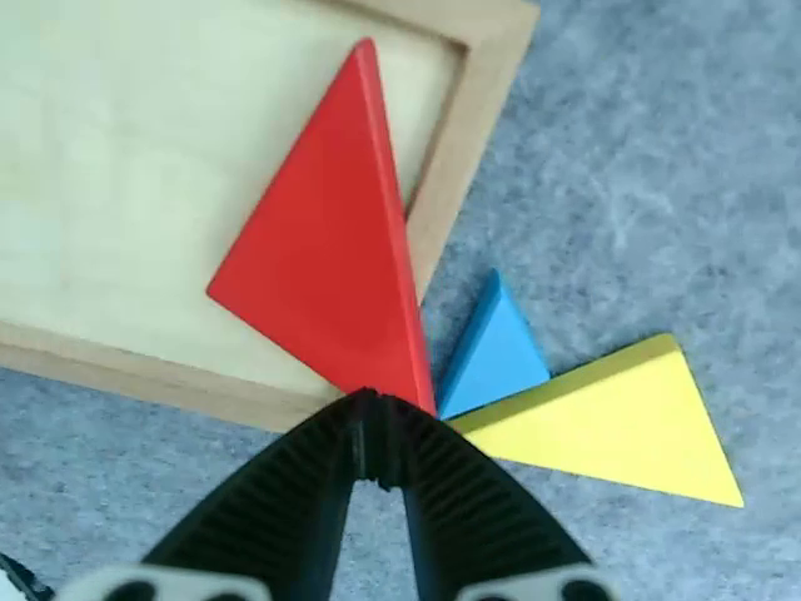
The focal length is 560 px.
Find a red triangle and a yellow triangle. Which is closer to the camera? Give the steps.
Red triangle: at (316, 272), depth ~ 12.5 cm
Yellow triangle: at (623, 418), depth ~ 15.1 cm
Depths: 12.5 < 15.1
Closer to the camera: red triangle
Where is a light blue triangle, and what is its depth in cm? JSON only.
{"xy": [496, 363], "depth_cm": 14.2}
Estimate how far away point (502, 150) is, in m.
0.122
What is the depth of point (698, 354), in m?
0.152
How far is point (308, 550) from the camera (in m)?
0.082
